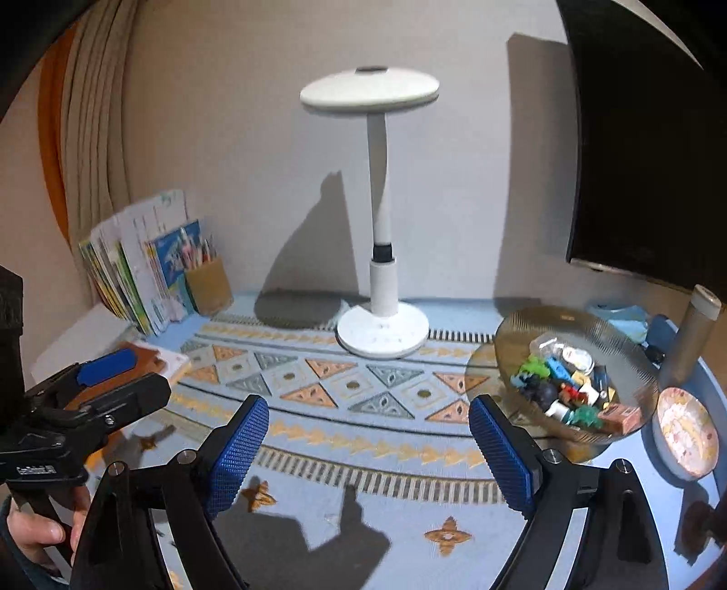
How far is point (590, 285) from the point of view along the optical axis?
0.43 meters

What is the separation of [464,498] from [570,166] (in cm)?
52.6

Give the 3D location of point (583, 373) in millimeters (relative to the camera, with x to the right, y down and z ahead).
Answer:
(335, 80, 332)

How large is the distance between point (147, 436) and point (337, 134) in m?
0.58

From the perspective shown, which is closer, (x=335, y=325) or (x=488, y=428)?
(x=488, y=428)

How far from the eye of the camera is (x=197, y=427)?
0.32m

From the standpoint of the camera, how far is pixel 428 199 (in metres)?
0.44

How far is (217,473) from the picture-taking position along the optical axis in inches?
2.67

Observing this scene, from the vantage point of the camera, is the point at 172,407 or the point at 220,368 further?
the point at 220,368

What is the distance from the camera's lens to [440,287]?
528 mm

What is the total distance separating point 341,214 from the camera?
1.628ft

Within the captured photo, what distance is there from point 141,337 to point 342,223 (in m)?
0.53

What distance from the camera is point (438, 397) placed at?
0.36 meters

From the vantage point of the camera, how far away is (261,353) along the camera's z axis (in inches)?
17.87

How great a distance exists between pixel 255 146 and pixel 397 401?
1.744 feet

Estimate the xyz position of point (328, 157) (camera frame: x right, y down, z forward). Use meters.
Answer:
(-0.067, -0.296, 0.439)

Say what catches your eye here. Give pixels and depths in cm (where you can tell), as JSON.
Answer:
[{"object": "tall flask", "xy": [691, 336]}, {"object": "white desk lamp", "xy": [377, 209], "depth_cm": 40.5}, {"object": "pencil holder", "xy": [209, 284], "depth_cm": 54.7}, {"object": "pink plate", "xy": [686, 434]}, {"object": "amber ribbed glass bowl", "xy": [536, 325]}]

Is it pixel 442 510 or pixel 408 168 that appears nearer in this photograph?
pixel 442 510
